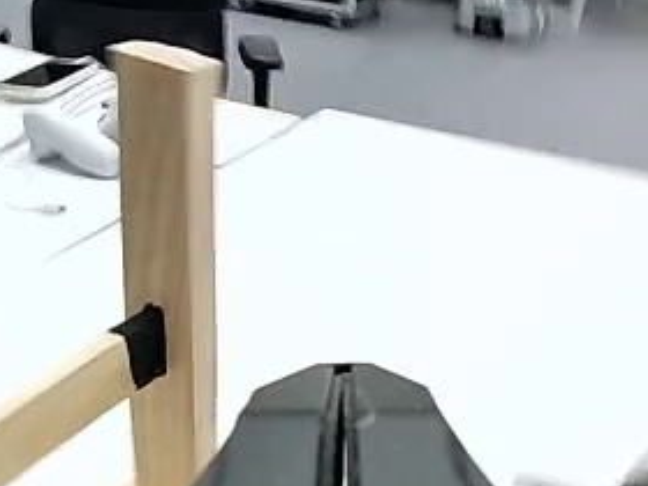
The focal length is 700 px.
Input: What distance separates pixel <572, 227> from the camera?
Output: 65.1 centimeters
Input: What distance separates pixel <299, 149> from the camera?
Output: 76.2 centimeters
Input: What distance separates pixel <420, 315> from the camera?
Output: 51.1 centimeters
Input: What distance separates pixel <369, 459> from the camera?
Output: 7.0 centimeters
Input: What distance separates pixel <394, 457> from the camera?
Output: 7.0 centimeters
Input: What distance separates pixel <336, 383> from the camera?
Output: 8.7 centimeters
